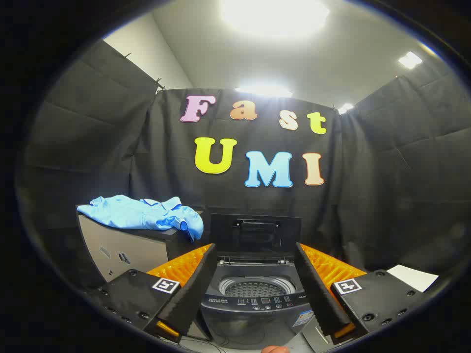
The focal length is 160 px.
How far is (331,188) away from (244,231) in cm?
90.6

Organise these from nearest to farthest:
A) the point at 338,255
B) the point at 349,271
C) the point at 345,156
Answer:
the point at 349,271 → the point at 338,255 → the point at 345,156

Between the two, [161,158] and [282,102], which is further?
[282,102]

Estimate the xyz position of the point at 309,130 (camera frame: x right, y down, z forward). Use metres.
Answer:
(0.632, -0.477, 1.246)

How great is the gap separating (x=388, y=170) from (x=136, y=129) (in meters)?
1.870

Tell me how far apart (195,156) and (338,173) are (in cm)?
115.3

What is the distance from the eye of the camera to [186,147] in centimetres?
121.4

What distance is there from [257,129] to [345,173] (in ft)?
2.683

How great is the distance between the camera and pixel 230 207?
1.151 m

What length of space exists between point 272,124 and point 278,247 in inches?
43.16

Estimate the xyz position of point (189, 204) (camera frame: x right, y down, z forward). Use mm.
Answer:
(-344, 226, 1131)

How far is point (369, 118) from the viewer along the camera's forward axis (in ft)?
2.794

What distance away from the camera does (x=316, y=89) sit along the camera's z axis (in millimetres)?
2186

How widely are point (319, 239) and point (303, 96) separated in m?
2.770

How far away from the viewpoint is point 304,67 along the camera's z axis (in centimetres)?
175.9

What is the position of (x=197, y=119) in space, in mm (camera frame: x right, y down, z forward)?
(-338, -551, 1274)

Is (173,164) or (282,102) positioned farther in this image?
(282,102)

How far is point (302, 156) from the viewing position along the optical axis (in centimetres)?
119.3

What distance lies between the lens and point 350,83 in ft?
5.652

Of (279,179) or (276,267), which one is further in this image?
(279,179)

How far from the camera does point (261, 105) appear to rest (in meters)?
1.311

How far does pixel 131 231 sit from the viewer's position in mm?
293

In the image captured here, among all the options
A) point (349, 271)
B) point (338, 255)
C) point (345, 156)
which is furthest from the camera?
point (345, 156)
